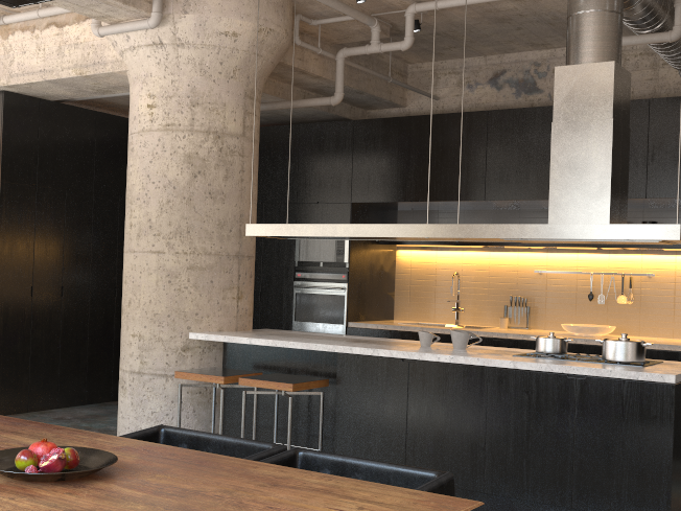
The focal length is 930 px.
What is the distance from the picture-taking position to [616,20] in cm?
582

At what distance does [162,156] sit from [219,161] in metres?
0.45

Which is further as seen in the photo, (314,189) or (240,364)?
(314,189)

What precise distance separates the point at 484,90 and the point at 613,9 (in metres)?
4.09

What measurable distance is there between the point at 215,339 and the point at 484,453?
2215 millimetres

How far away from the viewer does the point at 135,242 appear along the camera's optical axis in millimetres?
7269

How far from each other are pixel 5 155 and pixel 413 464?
491 cm

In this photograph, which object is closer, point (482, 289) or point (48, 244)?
point (48, 244)

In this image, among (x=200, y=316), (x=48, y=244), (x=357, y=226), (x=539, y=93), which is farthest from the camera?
(x=539, y=93)

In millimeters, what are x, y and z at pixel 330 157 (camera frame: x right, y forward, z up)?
(-106, 9641, 1019)

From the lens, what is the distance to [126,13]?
22.5 ft

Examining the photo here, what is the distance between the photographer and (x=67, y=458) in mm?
2936

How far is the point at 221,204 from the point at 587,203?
285cm

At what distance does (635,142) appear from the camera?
804cm

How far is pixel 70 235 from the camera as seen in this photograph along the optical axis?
30.0 ft

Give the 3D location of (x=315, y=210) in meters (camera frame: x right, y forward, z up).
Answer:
(-0.26, 9.71, 0.47)

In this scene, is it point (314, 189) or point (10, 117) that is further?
point (314, 189)

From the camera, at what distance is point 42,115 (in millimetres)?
8822

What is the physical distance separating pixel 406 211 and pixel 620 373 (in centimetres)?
520

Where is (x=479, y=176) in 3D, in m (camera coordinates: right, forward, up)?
(1.30, 8.77, 0.74)

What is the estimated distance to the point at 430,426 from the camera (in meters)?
5.90

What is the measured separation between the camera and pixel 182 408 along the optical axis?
710cm

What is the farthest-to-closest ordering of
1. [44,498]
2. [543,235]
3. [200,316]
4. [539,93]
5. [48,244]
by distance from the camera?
1. [539,93]
2. [48,244]
3. [200,316]
4. [543,235]
5. [44,498]
